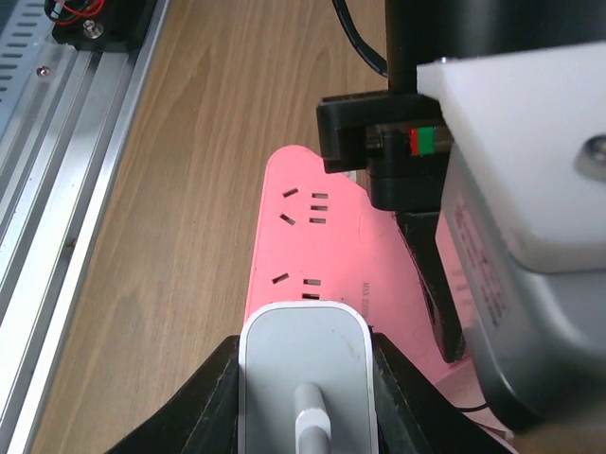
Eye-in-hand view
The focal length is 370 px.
> At what distance from the camera does the spot at <69, 349> appear? Tell me briefly.
Approximately 214 millimeters.
> From this vantage point, how far off is the spot at <96, 116>? Tell me briefly.
About 271 millimeters from the camera.
> Is the spot at <23, 343> in front of the spot at <75, 105>, as seen from the camera? Answer yes or no.
yes
> Estimate how far from the lens the spot at <78, 377> is. Tell me briefly.
209 millimeters, roughly.
> how far apart the spot at <23, 343> and the spot at <69, 349>
Tell me briefly.
Somewhere around 29 millimeters.
> Tell me if the spot at <322, 222> is nearer to the camera than 300 millimeters. Answer yes or no.
yes
